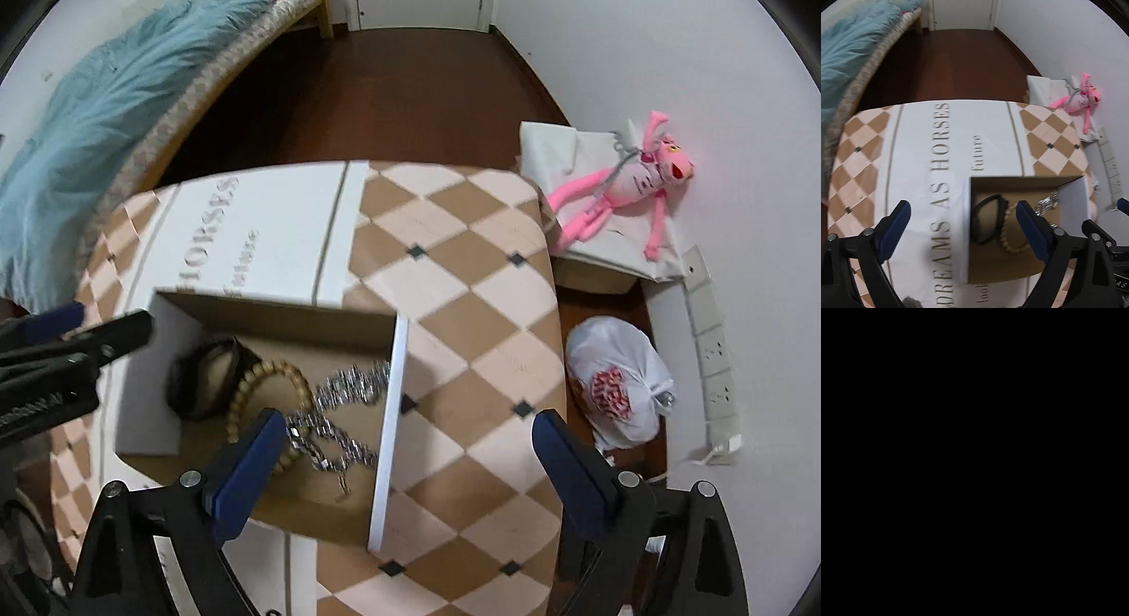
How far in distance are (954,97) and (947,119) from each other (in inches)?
27.80

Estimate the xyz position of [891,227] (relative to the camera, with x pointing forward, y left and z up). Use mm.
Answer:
(72, 51, -46)

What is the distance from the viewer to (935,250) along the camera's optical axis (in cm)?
16.9

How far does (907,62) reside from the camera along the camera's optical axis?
103.9 centimetres

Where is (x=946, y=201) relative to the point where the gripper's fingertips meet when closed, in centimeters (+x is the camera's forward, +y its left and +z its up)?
(7.4, 3.1, -2.8)

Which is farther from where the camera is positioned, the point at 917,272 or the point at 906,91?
the point at 906,91

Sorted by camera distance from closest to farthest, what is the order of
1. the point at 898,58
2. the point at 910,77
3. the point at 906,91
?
the point at 906,91, the point at 910,77, the point at 898,58

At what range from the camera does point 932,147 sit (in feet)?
0.77

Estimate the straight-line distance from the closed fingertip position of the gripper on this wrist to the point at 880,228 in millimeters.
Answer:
77

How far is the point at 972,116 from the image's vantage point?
27.1cm

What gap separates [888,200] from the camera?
0.19m

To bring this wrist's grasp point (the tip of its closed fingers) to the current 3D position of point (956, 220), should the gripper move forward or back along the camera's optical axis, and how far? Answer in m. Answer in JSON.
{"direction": "forward", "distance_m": 0.065}

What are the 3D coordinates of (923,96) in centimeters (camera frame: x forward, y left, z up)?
(87.1, 33.8, 38.7)

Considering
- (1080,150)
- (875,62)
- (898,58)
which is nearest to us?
(1080,150)

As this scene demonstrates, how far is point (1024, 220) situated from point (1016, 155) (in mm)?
163

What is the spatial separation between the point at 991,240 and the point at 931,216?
3.67 inches

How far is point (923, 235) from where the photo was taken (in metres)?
0.18

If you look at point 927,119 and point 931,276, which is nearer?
point 931,276

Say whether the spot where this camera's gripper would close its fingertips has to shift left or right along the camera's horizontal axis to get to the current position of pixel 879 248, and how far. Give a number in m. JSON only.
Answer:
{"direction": "left", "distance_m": 0.040}

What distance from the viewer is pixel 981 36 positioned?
4.693ft

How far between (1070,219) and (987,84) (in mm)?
1009

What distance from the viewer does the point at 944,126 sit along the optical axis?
0.835 feet

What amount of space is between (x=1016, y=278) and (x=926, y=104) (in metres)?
0.32

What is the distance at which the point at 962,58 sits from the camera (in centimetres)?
111.2

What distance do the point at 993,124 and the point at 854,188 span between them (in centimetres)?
28.3

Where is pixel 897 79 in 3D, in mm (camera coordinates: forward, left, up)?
(930, 606, 610)

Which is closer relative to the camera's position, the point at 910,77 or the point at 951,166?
the point at 951,166
